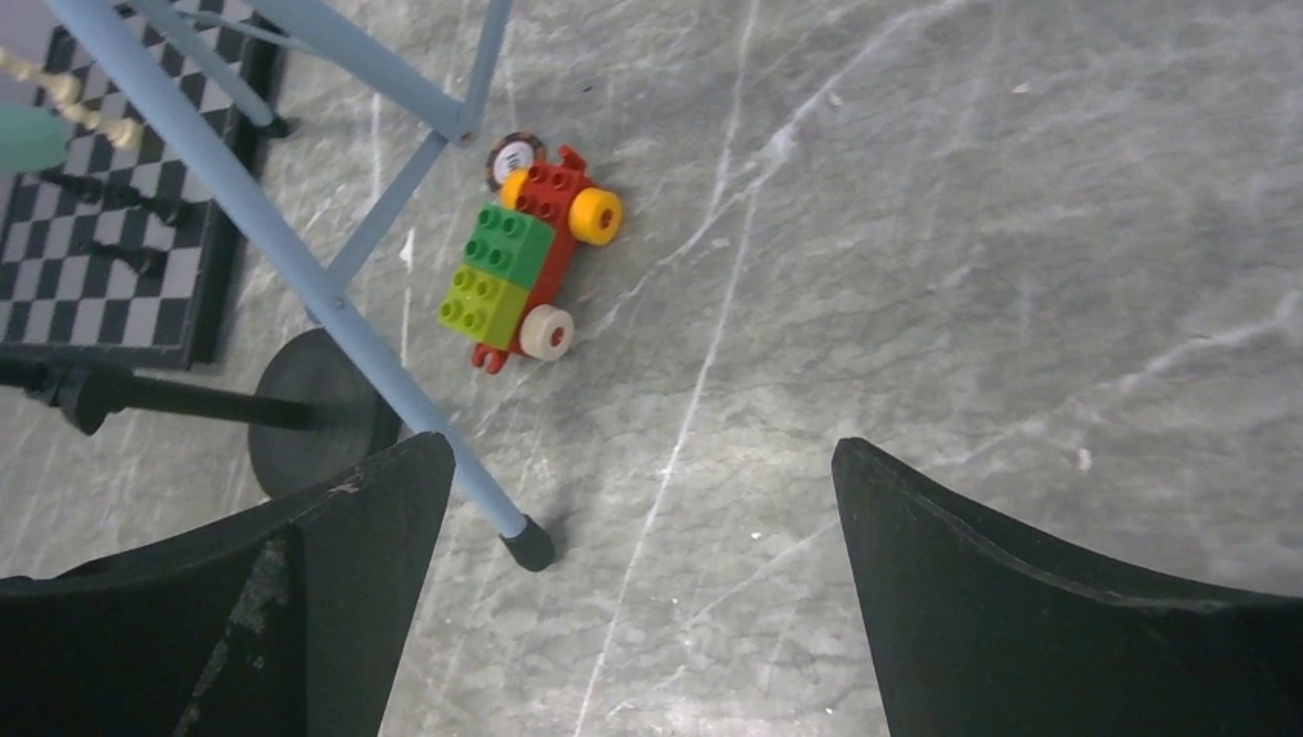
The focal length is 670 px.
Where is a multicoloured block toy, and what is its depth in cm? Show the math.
Location: (553, 214)
Edges: (487, 370), (577, 155)
Span in pixels = √((577 − 487)² + (370 − 155)²) = 233 px
True span ≈ 11.9 cm
Distance from the camera = focal length × true span ÷ span in pixels = 670 × 11.9 ÷ 233 = 34.2 cm
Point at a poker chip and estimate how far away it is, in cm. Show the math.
Location: (513, 149)
Edges: (486, 174), (538, 138)
Span in pixels = √((538 − 486)² + (174 − 138)²) = 63 px
True span ≈ 3.7 cm
Distance from the camera = focal length × true span ÷ span in pixels = 670 × 3.7 ÷ 63 = 39.3 cm
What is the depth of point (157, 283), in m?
0.48
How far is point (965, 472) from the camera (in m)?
0.26
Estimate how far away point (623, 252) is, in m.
0.34
